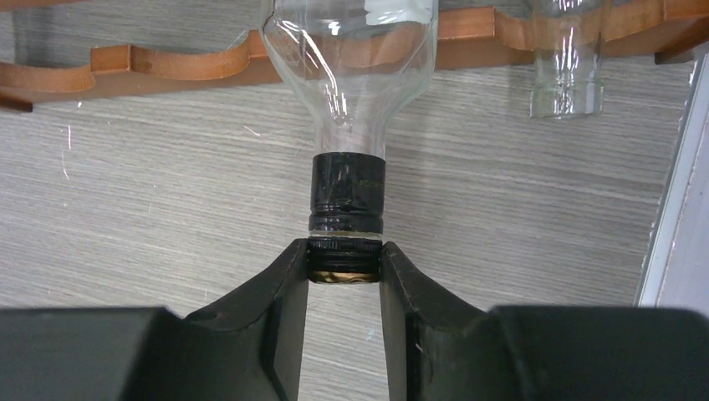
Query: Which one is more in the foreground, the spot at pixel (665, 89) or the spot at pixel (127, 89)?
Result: The spot at pixel (665, 89).
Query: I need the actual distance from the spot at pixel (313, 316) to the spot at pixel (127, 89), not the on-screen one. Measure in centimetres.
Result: Roughly 18.7 centimeters in a straight line.
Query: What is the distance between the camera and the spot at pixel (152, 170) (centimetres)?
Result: The camera is 24.6 centimeters from the spot at pixel (152, 170).
